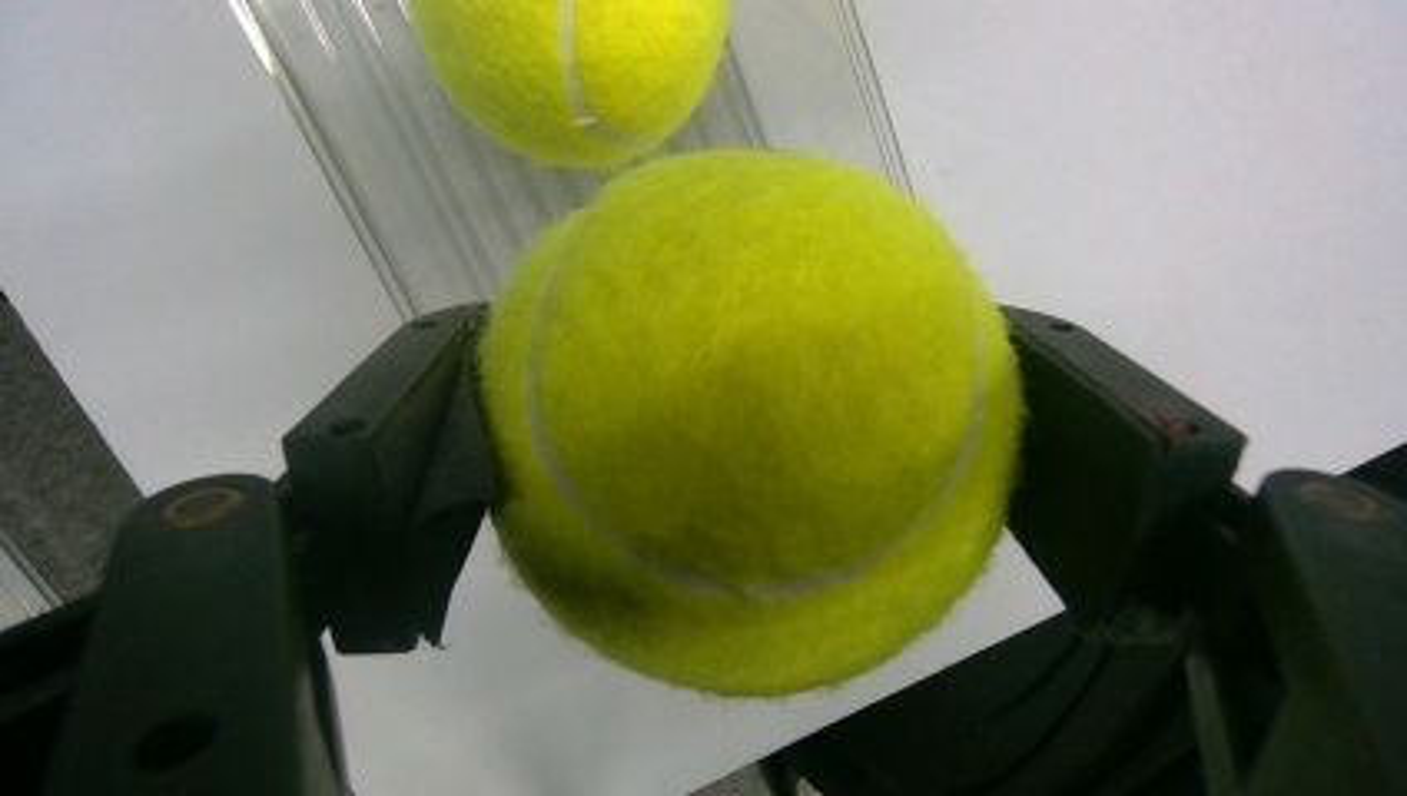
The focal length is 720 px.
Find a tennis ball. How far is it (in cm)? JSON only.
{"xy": [579, 74], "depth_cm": 13.8}
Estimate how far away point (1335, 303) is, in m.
0.258
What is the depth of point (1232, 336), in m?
0.254
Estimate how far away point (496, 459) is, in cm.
8.2
